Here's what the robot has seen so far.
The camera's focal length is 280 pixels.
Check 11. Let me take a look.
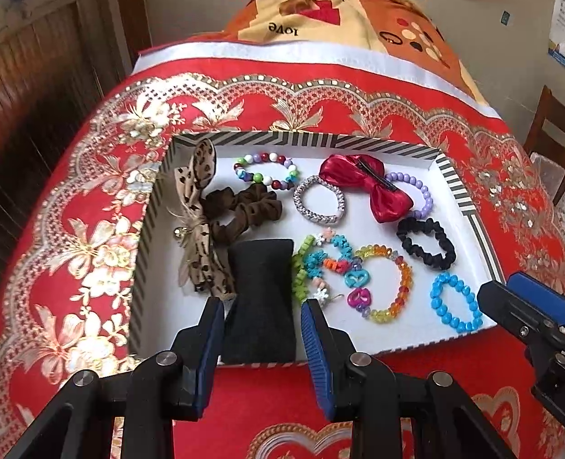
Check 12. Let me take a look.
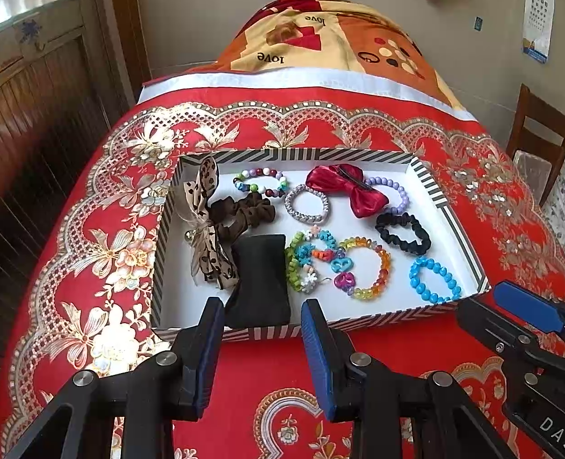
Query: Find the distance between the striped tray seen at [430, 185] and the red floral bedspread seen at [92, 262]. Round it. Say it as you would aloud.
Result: Forty-three centimetres
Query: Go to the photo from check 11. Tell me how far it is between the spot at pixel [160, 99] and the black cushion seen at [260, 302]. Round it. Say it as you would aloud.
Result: Thirty-four centimetres
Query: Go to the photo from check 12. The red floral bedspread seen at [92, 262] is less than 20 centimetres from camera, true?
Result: No
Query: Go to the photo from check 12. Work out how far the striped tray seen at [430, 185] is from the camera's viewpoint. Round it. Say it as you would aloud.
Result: Thirty-four centimetres
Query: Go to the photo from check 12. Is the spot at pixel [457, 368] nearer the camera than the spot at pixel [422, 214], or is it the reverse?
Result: The spot at pixel [457, 368]
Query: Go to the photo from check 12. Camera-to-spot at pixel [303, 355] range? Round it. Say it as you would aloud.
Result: Twenty-two centimetres
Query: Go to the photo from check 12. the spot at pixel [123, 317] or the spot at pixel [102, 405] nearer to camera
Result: The spot at pixel [102, 405]
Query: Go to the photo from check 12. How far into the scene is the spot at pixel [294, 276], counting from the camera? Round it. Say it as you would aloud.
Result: Twenty-seven centimetres
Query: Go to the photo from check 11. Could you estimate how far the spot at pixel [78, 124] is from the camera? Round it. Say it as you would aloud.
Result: Forty-six centimetres
